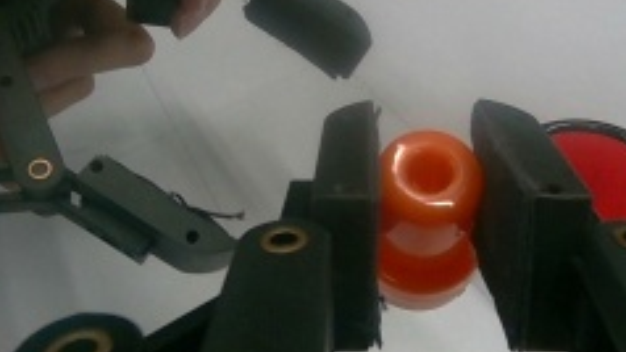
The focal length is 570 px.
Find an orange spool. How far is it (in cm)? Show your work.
Position in the image: (432, 179)
Edges: (428, 306), (433, 133)
Span in the image = sqrt((433 - 428)^2 + (306 - 133)^2) = 173 px
Actual span ≈ 2.9 cm
Depth = focal length * actual span / span in the image = 570 * 2.9 / 173 = 9.6 cm
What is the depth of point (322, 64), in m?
0.18
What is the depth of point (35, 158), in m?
0.13
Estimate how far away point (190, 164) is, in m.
0.27
